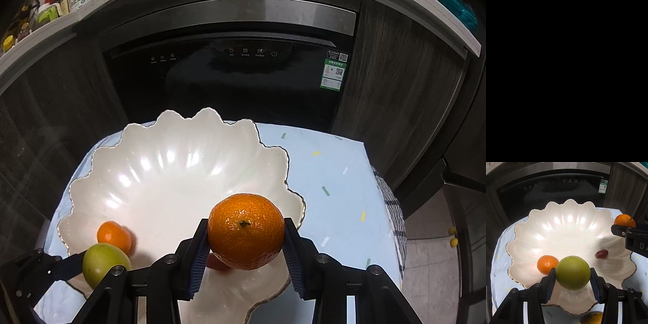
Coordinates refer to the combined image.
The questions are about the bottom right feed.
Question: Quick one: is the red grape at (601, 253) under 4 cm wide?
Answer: yes

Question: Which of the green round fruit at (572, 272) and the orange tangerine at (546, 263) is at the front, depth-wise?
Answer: the green round fruit

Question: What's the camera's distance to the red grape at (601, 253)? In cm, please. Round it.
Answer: 19 cm

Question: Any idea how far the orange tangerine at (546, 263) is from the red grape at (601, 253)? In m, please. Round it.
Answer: 0.12 m

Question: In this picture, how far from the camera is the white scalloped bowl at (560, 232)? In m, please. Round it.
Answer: 0.24 m

